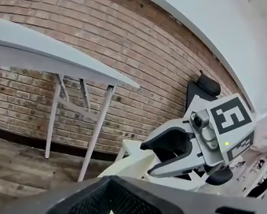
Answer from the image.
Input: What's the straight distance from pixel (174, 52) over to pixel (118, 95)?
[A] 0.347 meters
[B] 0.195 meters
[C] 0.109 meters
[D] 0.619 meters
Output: [D]
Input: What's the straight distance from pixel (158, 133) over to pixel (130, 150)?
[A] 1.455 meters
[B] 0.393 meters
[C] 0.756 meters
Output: [B]
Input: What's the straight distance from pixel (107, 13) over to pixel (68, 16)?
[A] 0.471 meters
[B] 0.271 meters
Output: [B]
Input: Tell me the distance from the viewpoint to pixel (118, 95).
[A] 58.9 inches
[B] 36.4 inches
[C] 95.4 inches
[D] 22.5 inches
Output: [B]
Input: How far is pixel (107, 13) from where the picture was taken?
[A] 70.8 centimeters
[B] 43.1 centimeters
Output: [A]
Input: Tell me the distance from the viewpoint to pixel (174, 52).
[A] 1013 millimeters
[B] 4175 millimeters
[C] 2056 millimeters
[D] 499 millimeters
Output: [A]
